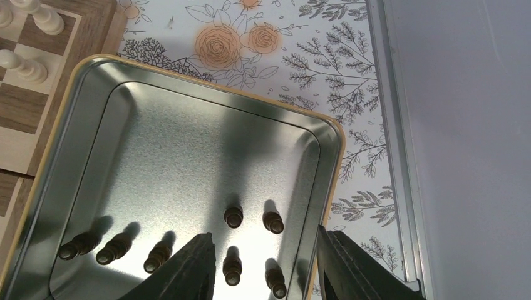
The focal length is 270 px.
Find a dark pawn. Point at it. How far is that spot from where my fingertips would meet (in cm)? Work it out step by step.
Where the fingertips would meet: at (272, 247), depth ≈ 9.5 cm
Dark pawn: at (83, 243), depth ≈ 19.3 cm
Ahead = object depth − fingertip depth = 19.3 − 9.5 = 9.8 cm
Right of the fingertips ≈ -13.5 cm
Down from the fingertips ≈ 3.2 cm
Distance = √(ahead² + right² + down²) = √(9.8² + (-13.5)² + 3.2²) = 17.0 cm
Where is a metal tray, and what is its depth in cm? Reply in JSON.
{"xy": [172, 148], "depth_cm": 21.9}
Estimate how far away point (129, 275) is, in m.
0.207
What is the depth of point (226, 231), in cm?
22.1
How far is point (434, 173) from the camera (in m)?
0.248
